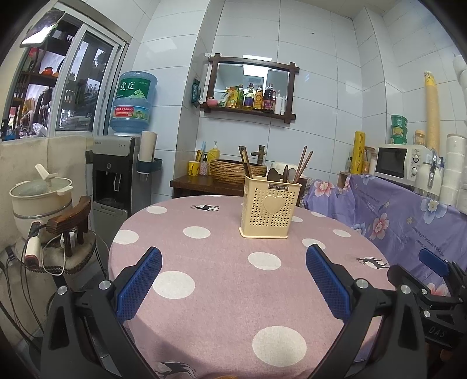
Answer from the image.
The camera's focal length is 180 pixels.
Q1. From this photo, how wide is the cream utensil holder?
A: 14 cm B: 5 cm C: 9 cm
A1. A: 14 cm

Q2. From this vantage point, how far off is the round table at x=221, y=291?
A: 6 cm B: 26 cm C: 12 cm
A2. B: 26 cm

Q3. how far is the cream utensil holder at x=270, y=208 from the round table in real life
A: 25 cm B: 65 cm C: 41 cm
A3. A: 25 cm

